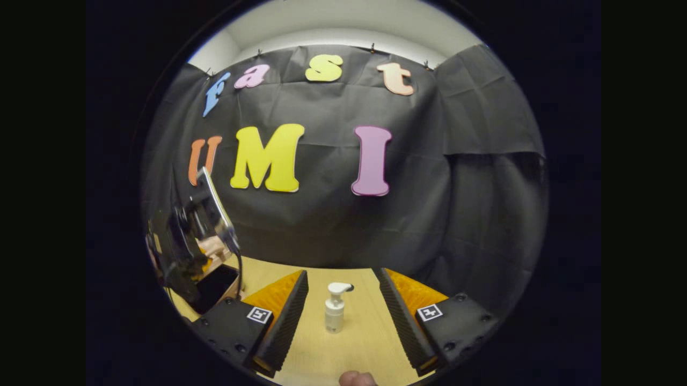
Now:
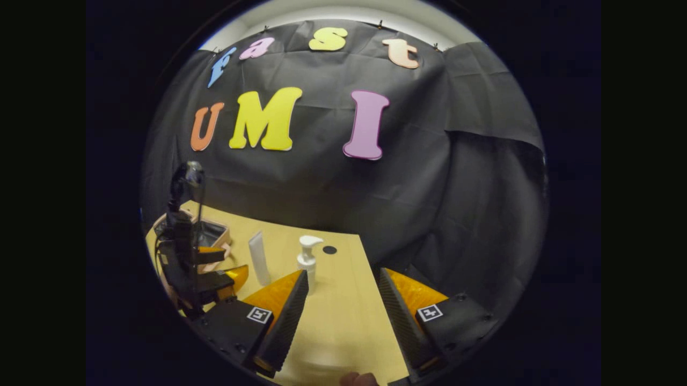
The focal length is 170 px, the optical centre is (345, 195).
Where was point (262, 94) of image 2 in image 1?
[261, 130]
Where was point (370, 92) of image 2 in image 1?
[373, 127]
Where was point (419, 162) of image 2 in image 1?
[423, 191]
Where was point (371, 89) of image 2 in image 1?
[373, 123]
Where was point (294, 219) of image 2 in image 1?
[306, 259]
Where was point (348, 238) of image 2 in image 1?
[362, 273]
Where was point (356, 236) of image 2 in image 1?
[369, 269]
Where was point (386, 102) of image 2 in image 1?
[389, 135]
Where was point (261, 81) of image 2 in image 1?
[259, 115]
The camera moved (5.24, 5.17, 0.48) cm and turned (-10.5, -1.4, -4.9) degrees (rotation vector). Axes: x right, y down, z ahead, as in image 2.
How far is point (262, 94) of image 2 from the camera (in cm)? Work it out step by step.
Same point in image 1: (261, 130)
Lens distortion: too large to triangulate
Depth ≈ 56.8 cm
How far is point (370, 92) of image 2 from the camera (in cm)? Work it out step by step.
Same point in image 1: (373, 127)
Lens distortion: too large to triangulate
Depth ≈ 57.6 cm
